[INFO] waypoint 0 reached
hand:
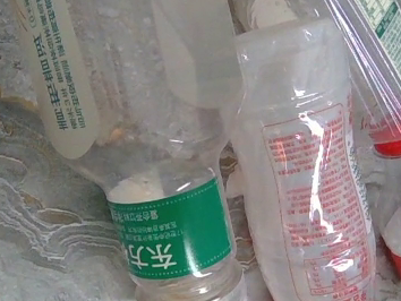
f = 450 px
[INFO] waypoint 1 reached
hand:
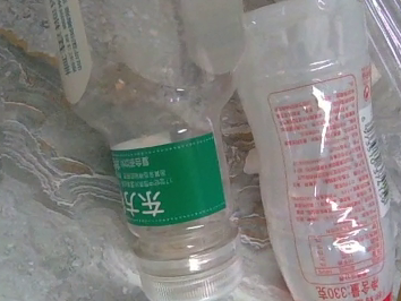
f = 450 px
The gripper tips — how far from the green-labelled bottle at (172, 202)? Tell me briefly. 5.7 centimetres in a straight line.
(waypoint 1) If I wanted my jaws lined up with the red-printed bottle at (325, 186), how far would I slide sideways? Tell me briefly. Should be 5.3 centimetres right.
